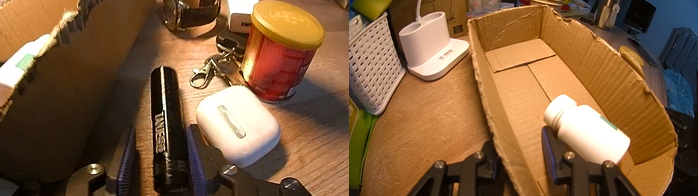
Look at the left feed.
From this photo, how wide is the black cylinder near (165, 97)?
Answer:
18 mm
